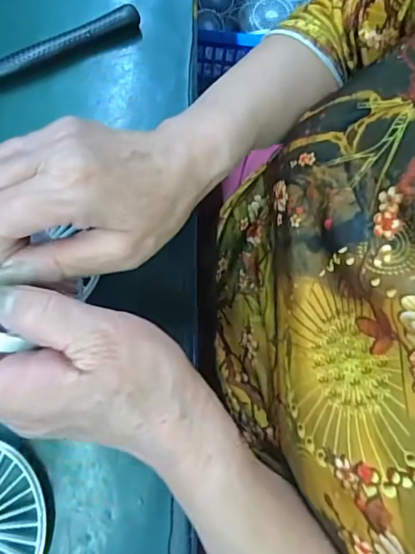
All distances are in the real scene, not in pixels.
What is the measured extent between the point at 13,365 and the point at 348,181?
17.6 cm

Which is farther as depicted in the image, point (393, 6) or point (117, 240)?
point (393, 6)

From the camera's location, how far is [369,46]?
0.284m

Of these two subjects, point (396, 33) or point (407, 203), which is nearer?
point (407, 203)

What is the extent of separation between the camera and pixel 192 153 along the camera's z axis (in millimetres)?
241

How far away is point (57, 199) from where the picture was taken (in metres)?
0.195

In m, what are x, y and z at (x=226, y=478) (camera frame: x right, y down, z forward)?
(0.005, 0.079, 0.232)

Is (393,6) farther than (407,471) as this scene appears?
Yes

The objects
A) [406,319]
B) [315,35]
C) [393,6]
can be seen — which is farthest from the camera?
[315,35]

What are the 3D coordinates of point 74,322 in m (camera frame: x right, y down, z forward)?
(-0.057, 0.016, 0.201)

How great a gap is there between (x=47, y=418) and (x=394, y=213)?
169 millimetres

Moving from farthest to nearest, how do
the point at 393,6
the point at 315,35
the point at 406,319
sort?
the point at 315,35 > the point at 393,6 > the point at 406,319

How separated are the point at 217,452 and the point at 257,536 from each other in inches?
1.77

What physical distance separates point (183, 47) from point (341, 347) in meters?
0.253

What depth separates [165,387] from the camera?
21.5 centimetres

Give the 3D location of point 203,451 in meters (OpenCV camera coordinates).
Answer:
(-0.004, 0.068, 0.227)

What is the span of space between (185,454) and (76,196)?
118 mm

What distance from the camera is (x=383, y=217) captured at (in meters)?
0.222

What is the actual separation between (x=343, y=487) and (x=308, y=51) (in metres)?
0.246

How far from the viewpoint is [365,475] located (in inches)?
8.89

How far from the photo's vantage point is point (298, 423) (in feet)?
0.847

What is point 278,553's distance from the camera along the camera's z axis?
253mm

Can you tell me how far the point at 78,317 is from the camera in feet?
0.664
